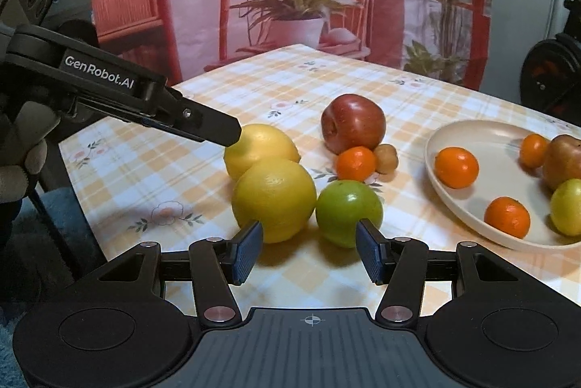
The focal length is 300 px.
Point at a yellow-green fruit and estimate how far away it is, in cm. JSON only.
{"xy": [274, 192], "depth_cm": 18.6}
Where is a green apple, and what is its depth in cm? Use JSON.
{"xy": [343, 203], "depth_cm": 18.8}
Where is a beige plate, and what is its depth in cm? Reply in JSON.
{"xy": [494, 143], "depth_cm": 29.6}
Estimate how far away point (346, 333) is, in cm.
5.2
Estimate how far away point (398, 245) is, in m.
0.096
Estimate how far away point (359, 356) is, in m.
0.046
